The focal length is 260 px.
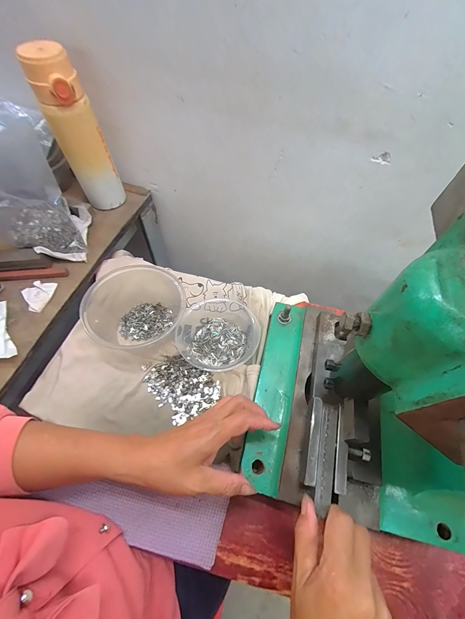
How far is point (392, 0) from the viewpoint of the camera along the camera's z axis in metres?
0.26

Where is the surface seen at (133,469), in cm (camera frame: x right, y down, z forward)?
(-9.1, 14.9, 23.7)

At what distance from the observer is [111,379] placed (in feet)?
1.29

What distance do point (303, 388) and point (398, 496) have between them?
15.4 cm

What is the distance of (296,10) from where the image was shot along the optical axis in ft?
0.92

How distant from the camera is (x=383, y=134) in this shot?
1.137ft

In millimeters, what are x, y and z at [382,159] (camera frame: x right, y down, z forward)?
(212, -211, 370)

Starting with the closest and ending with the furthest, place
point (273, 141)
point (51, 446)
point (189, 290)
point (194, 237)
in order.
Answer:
point (51, 446) < point (273, 141) < point (189, 290) < point (194, 237)

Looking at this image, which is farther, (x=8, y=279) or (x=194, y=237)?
(x=194, y=237)

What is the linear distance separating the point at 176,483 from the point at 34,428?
0.16m

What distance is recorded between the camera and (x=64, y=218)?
451mm

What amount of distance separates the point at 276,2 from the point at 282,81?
67mm

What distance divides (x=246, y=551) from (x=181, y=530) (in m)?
0.08

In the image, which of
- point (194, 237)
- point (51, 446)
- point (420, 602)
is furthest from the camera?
point (194, 237)

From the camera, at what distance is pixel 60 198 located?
0.46 meters

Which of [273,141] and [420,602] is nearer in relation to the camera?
[420,602]

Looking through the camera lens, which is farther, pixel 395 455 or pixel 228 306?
pixel 228 306

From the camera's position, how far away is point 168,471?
231 millimetres

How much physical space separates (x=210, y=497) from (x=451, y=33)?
56.8 centimetres

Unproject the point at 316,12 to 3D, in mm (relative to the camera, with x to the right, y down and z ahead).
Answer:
(87, -307, 277)

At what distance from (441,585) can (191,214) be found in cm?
71.3

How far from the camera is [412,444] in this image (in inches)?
12.22

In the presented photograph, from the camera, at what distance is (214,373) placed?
39.3 cm
